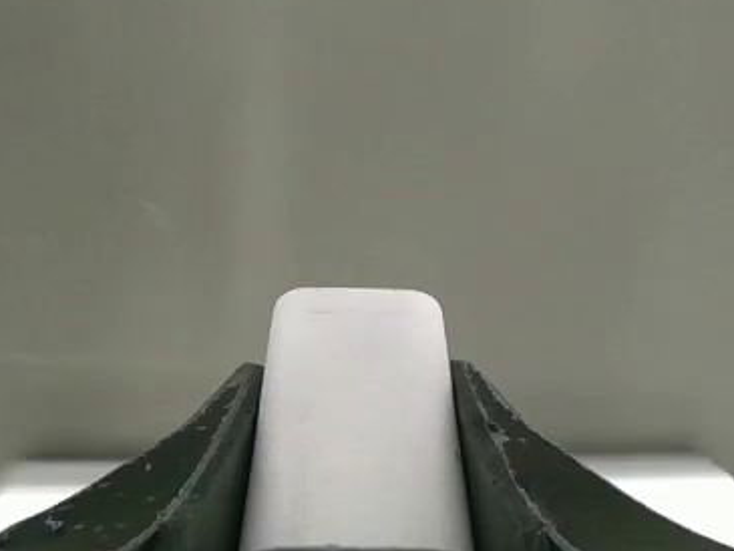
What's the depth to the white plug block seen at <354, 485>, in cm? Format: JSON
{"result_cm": 10.2}
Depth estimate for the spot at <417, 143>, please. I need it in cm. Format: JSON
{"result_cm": 32.7}
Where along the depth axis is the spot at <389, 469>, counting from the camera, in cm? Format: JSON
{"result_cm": 10.5}
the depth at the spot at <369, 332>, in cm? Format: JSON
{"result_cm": 13.5}
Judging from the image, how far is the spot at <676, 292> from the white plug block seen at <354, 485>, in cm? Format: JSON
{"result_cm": 29.0}
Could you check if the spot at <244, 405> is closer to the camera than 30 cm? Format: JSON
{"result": true}
